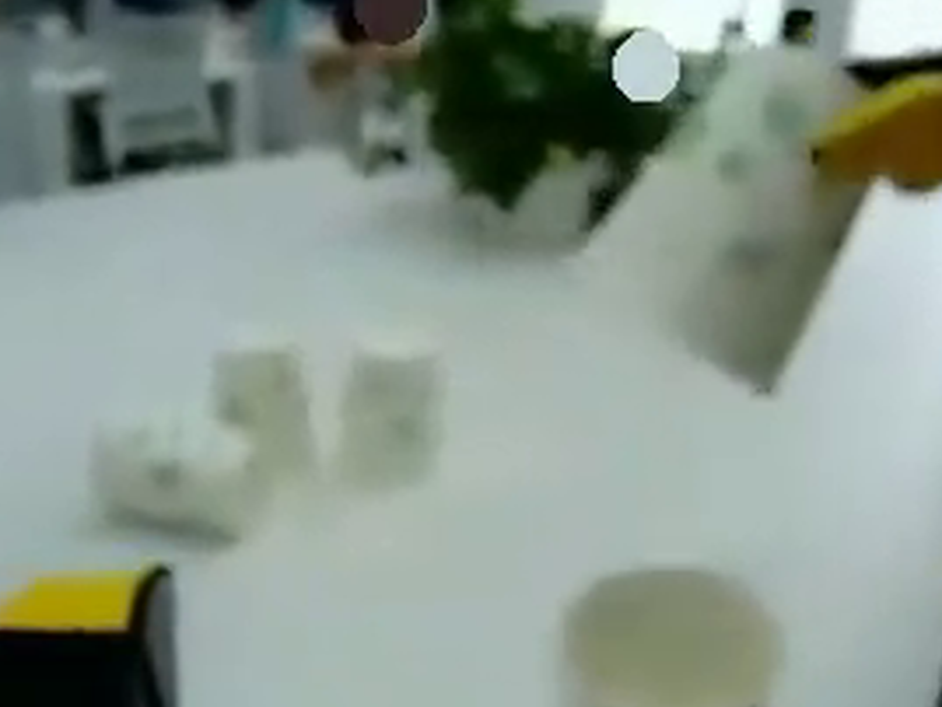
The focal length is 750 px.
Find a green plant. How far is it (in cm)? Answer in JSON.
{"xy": [527, 96], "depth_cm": 78.8}
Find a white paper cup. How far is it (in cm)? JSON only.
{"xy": [667, 645], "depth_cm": 21.7}
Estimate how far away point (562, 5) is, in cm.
599.2
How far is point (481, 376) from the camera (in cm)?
58.3
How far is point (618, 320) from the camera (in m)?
0.720
